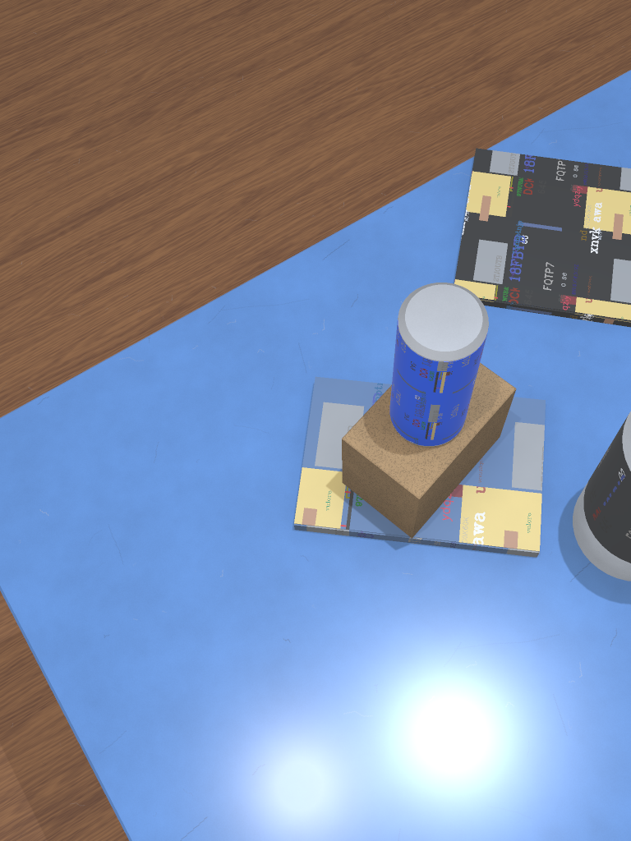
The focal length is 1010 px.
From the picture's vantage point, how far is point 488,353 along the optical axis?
84.0cm

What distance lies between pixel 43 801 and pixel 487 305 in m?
1.09

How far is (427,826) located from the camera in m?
0.69

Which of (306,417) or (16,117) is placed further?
(16,117)

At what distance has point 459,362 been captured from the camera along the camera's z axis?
58.3 cm

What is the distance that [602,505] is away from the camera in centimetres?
69.3

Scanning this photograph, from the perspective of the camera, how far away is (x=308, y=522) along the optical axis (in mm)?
770

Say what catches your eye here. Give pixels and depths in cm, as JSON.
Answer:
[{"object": "box", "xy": [416, 469], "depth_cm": 69.1}]

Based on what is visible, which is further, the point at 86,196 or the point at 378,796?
the point at 86,196

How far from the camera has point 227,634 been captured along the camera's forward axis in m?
0.75

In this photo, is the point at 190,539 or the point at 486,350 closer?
the point at 190,539

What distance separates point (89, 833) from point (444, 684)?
0.97 metres

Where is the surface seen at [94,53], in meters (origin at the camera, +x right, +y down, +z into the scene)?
(-0.464, -0.771, 2.121)

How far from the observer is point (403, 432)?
69.0cm

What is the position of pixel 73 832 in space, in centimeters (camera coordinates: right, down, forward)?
(-35.8, 60.9, 149.1)

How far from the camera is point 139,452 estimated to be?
81.2 centimetres

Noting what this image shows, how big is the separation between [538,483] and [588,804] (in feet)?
0.76

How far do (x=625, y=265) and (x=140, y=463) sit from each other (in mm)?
440
